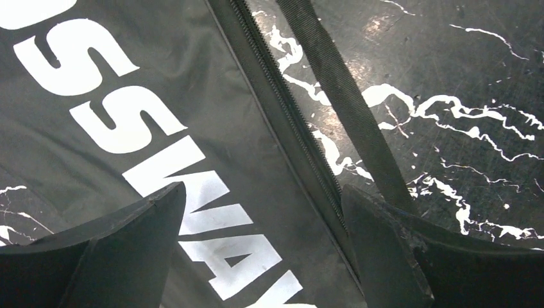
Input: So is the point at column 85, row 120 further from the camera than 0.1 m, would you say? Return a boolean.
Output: True
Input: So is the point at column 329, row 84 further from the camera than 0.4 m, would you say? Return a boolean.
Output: False
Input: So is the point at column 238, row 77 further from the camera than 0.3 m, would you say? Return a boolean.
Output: False
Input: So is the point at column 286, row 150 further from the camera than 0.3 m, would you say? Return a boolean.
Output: False
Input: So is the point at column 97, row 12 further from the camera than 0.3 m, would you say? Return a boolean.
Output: False
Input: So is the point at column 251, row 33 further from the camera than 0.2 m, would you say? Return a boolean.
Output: False
